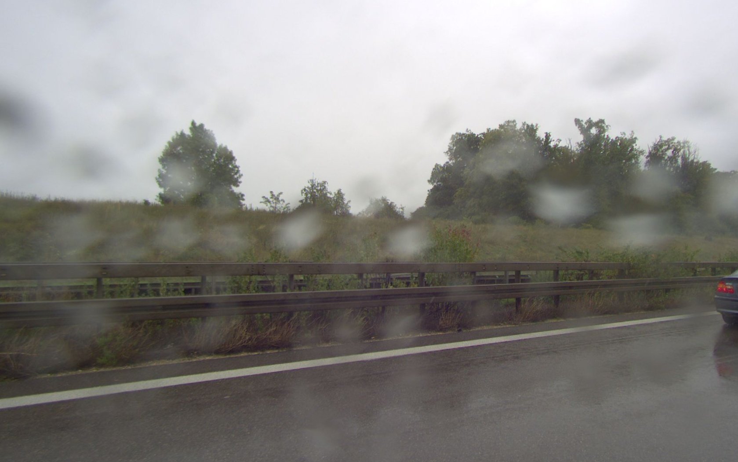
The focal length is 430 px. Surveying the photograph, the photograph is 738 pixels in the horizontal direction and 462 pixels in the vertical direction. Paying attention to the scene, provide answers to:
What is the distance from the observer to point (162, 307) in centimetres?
593

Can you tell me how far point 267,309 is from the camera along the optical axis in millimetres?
6602

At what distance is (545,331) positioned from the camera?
7560mm

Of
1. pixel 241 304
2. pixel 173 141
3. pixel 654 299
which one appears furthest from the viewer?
pixel 173 141

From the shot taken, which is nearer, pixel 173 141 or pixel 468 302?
pixel 468 302

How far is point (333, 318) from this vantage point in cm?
760

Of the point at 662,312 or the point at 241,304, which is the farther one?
the point at 662,312

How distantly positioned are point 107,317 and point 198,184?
144 feet

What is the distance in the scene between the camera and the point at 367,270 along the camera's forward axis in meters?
8.21

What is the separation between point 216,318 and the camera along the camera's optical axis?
6820 millimetres

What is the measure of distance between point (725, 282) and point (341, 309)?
24.5 ft

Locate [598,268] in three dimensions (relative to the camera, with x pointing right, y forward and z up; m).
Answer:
(6.89, 12.72, -1.08)

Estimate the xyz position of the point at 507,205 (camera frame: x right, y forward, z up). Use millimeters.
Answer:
(21925, 67965, 3804)

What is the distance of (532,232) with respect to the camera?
49.7 meters

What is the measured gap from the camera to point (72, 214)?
30.4 m

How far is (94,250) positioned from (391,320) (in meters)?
25.6

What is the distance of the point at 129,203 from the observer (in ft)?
111

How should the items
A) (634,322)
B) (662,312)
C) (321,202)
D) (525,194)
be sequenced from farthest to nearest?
(525,194) → (321,202) → (662,312) → (634,322)

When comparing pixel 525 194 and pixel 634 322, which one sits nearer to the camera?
pixel 634 322

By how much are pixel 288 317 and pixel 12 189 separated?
34.0 m

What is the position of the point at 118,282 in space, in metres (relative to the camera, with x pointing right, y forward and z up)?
(-4.36, 7.67, -0.86)

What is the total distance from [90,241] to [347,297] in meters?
26.6

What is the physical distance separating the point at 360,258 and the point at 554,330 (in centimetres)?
376
